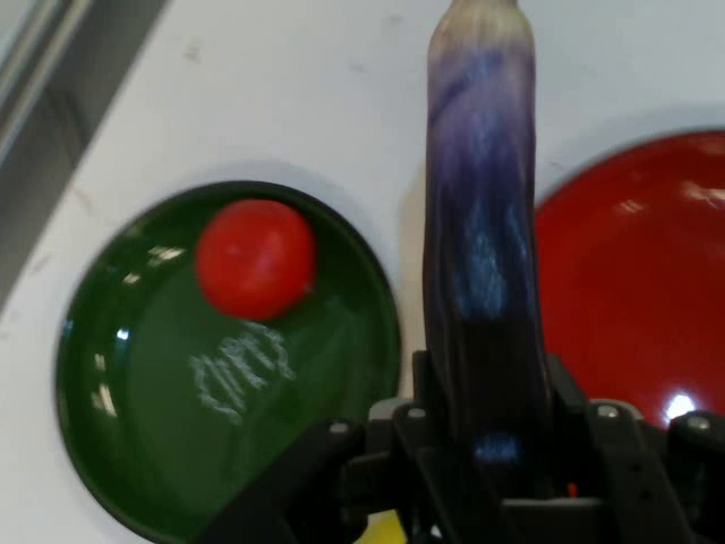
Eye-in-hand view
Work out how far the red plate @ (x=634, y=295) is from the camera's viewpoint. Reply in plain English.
The distance between the lens and the red plate @ (x=634, y=295) is 0.389 meters.
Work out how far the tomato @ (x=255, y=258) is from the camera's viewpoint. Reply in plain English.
The distance between the lens and the tomato @ (x=255, y=258) is 0.387 meters.
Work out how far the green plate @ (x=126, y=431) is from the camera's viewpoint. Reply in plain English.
The distance between the lens and the green plate @ (x=126, y=431) is 0.443 meters.
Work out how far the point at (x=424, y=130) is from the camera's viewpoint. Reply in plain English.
The distance between the lens and the point at (x=424, y=130) is 0.442 meters.
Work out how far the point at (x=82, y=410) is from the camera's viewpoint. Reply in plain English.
The distance between the lens and the point at (x=82, y=410) is 0.438 meters.
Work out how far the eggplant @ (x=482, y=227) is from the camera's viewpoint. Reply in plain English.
The distance between the lens and the eggplant @ (x=482, y=227) is 0.153 meters.
